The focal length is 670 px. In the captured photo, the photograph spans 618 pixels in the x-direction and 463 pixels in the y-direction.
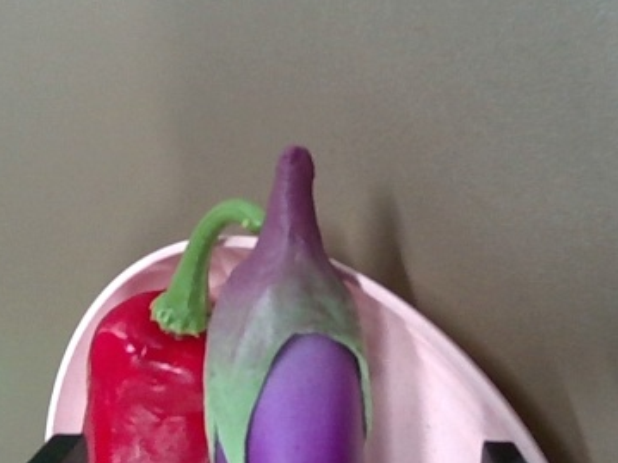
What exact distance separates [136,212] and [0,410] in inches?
5.51

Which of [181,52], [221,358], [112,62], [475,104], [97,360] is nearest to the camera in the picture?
[221,358]

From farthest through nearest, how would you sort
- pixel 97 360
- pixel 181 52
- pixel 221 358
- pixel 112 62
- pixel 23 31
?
pixel 23 31, pixel 112 62, pixel 181 52, pixel 97 360, pixel 221 358

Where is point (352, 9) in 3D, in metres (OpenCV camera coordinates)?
(0.012, -0.062, 0.185)

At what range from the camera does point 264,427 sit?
13.7 centimetres

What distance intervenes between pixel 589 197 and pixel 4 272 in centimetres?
25.6

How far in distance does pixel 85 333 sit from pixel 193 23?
4.34 inches

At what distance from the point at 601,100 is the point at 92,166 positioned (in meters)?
0.188

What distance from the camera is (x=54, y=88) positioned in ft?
0.893

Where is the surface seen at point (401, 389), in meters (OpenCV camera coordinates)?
(0.025, 0.043, 0.179)

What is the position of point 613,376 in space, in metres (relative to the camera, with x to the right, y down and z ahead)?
(0.070, 0.033, 0.150)

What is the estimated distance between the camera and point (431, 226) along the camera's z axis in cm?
17.5

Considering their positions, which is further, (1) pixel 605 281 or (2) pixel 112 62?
(2) pixel 112 62

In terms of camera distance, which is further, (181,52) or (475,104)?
(181,52)

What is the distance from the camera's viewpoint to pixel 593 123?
149mm

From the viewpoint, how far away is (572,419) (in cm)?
15.7

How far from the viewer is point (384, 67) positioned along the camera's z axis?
0.592ft

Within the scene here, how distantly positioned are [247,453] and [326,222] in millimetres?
77

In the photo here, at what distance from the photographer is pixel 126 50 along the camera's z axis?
24.4cm

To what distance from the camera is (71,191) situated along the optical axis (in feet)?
0.886

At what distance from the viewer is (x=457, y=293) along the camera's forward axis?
0.172 meters

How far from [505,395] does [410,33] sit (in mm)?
96

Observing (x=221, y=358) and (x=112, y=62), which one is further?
(x=112, y=62)
